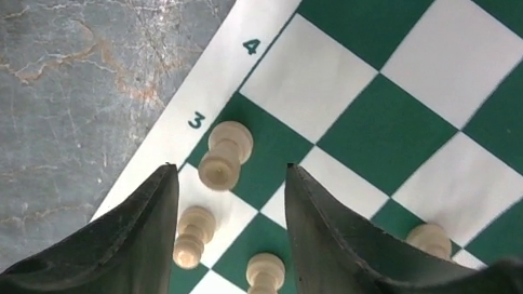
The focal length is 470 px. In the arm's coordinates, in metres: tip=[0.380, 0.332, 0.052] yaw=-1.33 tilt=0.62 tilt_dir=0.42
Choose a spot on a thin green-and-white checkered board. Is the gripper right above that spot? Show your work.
Thin green-and-white checkered board: at (450, 55)
Spot straight below the gripper: (233, 168)
Gap right in the image: about 0.074 m
Gap up in the image: about 0.034 m
Image right, in the arm's axes = (cos(yaw), sin(yaw)) = (cos(-1.33), sin(-1.33)) = (0.238, -0.971)
Image up, in the arm's axes = (-sin(yaw), cos(yaw)) = (0.971, 0.238)
Move = gap right * image right + gap up * image up = 0.074 * (0.238, -0.971) + 0.034 * (0.971, 0.238) = (0.051, -0.064) m
Target = tip + move = (0.380, 0.332) + (0.051, -0.064) = (0.431, 0.268) m
Length of the move = sqrt(0.051^2 + (-0.064)^2) = 0.082 m
Lined up (within 0.02 m)? 0.082 >= 0.02, so no
